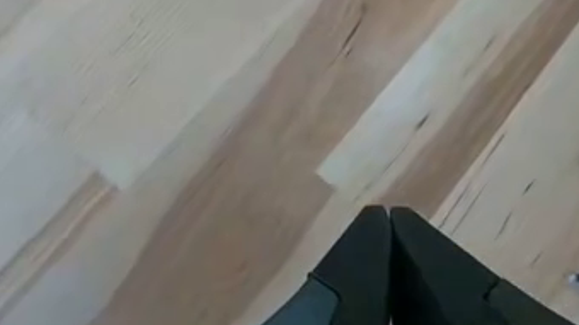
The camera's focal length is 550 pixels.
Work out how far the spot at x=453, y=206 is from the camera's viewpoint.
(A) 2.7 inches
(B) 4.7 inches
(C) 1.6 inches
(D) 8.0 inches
D
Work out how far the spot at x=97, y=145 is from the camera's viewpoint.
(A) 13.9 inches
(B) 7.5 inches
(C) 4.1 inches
B
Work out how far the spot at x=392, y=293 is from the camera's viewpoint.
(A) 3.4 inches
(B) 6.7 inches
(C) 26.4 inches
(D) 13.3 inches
A
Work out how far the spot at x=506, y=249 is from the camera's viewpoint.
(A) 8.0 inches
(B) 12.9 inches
A
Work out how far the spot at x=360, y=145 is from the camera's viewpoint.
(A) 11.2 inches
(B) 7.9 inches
B
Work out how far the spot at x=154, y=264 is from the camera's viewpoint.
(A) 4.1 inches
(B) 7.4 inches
B
